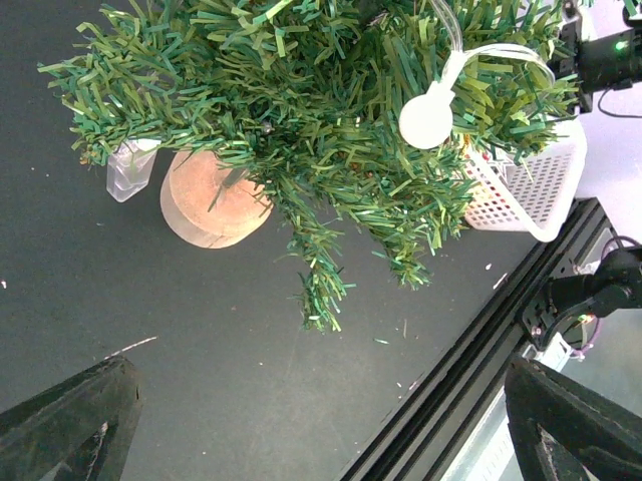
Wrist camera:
Q: quick q: the spot at pixel (575, 137) farther from cam than the spot at pixel (141, 339)?
A: yes
Q: From the camera's viewpoint, is the spot at pixel (87, 140) closer in than the spot at pixel (190, 120)?
A: yes
Q: what is distance of the spot at pixel (45, 151) to the camera
Round it.
A: 32 cm
Q: Let me know the depth of the spot at pixel (416, 403). Round it.
A: 46 cm
Q: Could you work out the distance between the spot at pixel (575, 137) and the spot at pixel (141, 339)? Round it.
A: 65 cm
